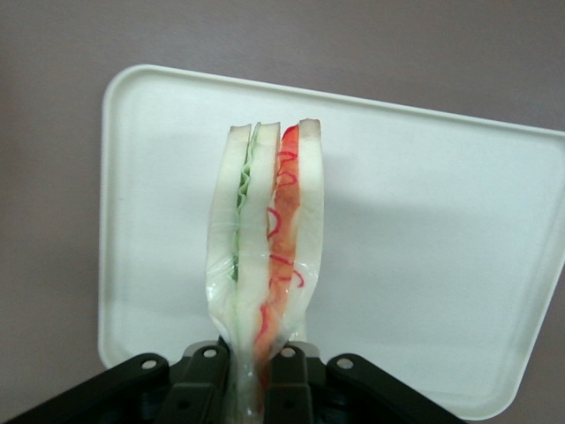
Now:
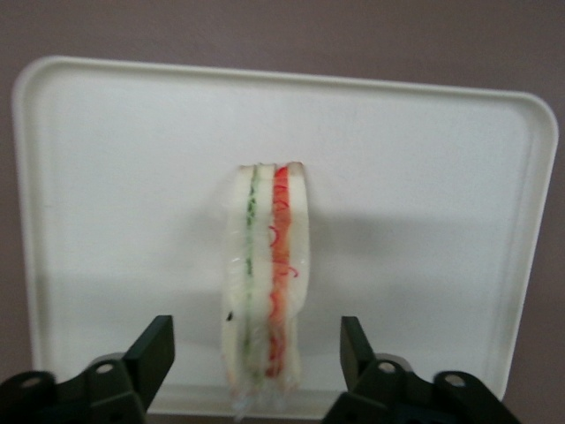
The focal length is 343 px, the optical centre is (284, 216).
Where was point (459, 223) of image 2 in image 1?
[494, 243]
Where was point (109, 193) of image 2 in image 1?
[179, 191]
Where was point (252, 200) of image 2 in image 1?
moved
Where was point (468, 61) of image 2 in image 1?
[521, 97]
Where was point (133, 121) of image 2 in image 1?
[208, 128]
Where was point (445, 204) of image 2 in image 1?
[483, 226]
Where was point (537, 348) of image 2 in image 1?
[550, 361]
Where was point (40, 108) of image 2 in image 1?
[125, 109]
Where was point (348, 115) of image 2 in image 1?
[405, 138]
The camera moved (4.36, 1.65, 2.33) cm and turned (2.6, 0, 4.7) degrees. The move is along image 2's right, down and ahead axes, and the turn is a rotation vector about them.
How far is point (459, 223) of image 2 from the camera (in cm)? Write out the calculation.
In image 1: (494, 243)
Lens distortion: small
With the camera's turn undone = (494, 243) rotated by (-2.6, 0, -4.7) degrees = (497, 241)
Disparity in x = 497 - 459 = 38 px
Pixels from centre = 497 - 284 = 213 px
Depth = (focal length · move right - pixels from centre · move ahead) / disparity = (343 · 4.36 - 213 · 2.33) / 38 = (1495.48 - 496.29) / 38 = 999.19 / 38 = 26.3 cm
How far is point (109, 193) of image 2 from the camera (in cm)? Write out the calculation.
In image 1: (179, 191)
Lens distortion: small
With the camera's turn undone = (179, 191) rotated by (-2.6, 0, -4.7) degrees = (178, 215)
Disparity in x = 178 - 109 = 69 px
Pixels from centre = 178 - 284 = -106 px
Depth = (focal length · move right - pixels from centre · move ahead) / disparity = (343 · 4.36 - (-106) · 2.33) / 69 = (1495.48 - (-246.98)) / 69 = 1742.46 / 69 = 25.3 cm
